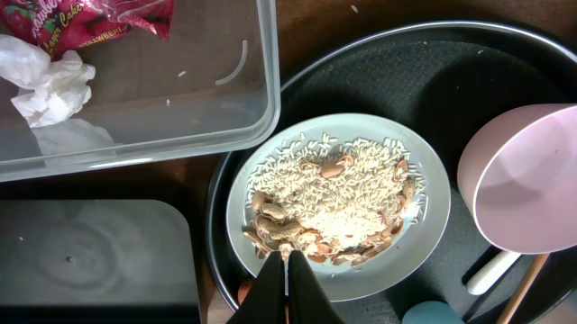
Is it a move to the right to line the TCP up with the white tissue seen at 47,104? no
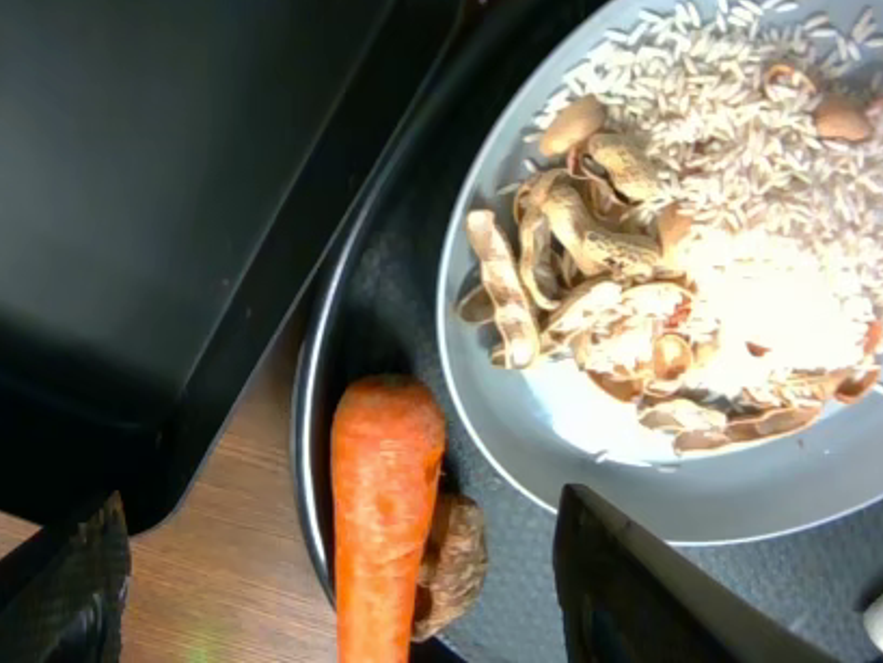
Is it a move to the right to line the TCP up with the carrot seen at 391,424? yes
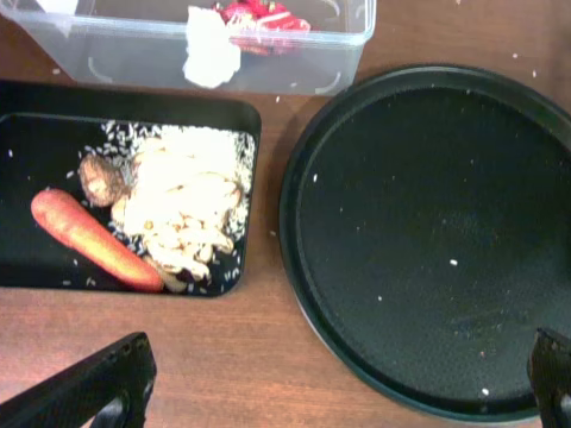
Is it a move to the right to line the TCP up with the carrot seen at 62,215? no
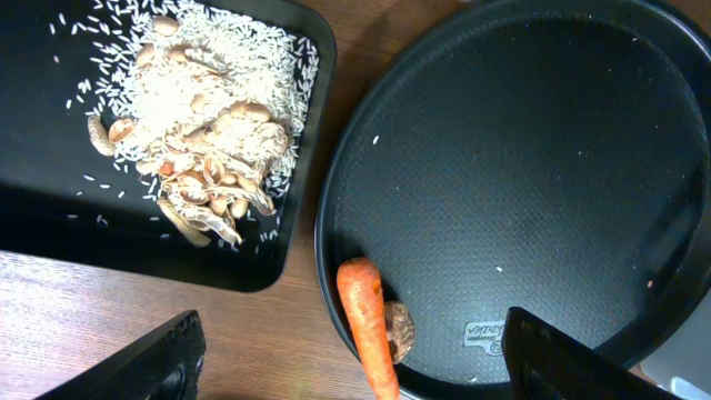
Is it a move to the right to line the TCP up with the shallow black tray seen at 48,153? no
